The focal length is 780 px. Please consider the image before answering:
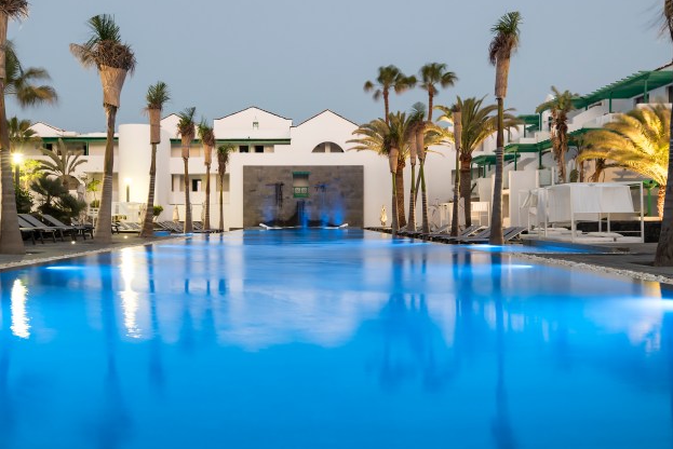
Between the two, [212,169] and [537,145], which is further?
[212,169]

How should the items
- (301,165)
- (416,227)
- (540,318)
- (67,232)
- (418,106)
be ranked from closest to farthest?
(540,318) < (67,232) < (418,106) < (416,227) < (301,165)

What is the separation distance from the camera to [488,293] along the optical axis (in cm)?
1005

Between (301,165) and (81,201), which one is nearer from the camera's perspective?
(81,201)

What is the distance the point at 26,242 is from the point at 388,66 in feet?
95.6

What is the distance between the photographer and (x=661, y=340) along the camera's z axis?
6.35 metres

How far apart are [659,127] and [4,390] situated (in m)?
30.8

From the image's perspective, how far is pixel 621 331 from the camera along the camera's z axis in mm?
6804

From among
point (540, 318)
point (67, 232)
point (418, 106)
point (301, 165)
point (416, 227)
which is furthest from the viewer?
point (301, 165)

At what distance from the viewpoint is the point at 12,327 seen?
6.83 metres

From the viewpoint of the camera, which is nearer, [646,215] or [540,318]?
[540,318]

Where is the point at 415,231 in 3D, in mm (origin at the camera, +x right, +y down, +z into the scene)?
(3560, 315, 35635)

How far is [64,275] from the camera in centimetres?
1235

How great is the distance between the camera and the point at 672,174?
14006 millimetres

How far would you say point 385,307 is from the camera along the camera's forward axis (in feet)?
28.2

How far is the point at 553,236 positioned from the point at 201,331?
17781 millimetres

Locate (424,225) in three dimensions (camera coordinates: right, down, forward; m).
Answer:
(3.72, 0.02, 33.57)

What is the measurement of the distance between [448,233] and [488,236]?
446 centimetres

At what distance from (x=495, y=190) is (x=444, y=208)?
13.7m

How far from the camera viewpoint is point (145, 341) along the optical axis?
6.15m

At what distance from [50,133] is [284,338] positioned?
5726 cm

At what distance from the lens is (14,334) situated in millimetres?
6468

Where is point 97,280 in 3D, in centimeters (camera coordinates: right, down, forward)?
(-362, 84, 1164)
